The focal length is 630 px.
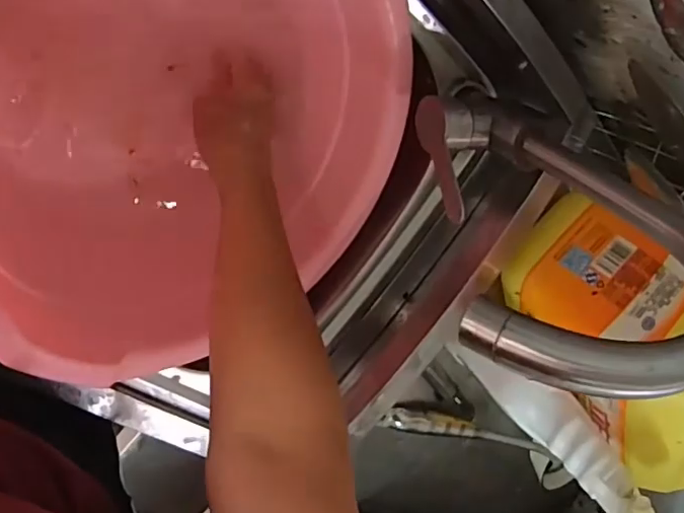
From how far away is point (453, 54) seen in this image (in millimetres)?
492

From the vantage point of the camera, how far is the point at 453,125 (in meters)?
0.448

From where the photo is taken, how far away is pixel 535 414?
480mm

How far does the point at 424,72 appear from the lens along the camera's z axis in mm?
512

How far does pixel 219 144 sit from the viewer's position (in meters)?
0.458

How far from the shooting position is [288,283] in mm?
428

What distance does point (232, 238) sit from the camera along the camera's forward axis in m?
0.433

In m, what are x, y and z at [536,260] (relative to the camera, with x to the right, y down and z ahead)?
(0.171, 0.003, 0.523)

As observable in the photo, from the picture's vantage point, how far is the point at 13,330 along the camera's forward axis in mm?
367

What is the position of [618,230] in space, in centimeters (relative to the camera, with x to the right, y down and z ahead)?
(24.0, -2.0, 49.4)

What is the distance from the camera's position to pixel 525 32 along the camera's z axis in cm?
42.7

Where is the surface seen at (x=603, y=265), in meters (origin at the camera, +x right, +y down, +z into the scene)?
(0.217, 0.006, 0.476)
